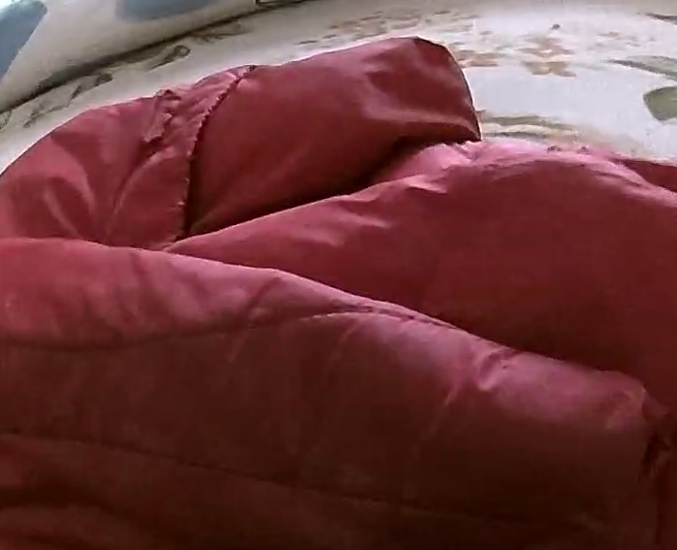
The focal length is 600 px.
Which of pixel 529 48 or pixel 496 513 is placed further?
pixel 529 48

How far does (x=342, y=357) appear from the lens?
0.097 meters

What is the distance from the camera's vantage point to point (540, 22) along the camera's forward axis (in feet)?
1.363

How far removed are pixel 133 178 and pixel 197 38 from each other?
422 mm

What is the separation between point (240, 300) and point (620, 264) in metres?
0.069

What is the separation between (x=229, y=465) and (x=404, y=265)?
0.050 meters

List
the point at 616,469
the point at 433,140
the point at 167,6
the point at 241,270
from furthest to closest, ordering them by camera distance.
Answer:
the point at 167,6
the point at 433,140
the point at 241,270
the point at 616,469

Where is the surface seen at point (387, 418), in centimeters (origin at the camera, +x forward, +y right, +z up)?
(9.3, 0.8, -2.3)

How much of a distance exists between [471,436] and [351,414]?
0.78 inches

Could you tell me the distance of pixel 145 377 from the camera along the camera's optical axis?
10.4 centimetres

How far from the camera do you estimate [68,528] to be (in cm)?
10.5

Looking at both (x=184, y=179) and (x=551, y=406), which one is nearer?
(x=551, y=406)

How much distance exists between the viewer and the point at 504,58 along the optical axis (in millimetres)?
366

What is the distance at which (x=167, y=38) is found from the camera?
2.043ft

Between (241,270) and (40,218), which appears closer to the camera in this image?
(241,270)

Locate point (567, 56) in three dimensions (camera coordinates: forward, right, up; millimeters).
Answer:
(355, 142, 152)

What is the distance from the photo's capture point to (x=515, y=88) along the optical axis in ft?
1.077

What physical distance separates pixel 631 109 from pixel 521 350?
0.249m

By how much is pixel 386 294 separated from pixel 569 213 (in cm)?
3.9

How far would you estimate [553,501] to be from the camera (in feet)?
0.281

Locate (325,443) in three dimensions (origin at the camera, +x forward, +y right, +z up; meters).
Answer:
(0.096, -0.002, -0.028)

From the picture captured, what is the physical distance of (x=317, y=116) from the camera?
22.9cm

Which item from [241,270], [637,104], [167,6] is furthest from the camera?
[167,6]
